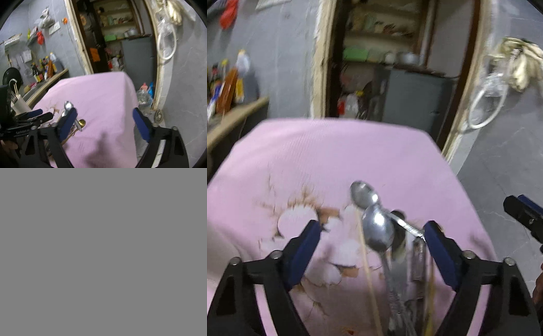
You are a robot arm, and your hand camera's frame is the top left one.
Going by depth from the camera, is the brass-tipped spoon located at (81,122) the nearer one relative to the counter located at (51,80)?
Yes
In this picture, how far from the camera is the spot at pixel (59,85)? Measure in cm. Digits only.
45.4
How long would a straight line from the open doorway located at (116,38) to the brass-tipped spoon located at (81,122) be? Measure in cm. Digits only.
181.2
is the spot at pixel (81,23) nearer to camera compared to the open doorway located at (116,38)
Yes
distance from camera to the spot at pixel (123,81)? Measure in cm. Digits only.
32.3
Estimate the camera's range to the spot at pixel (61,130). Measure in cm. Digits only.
6.3
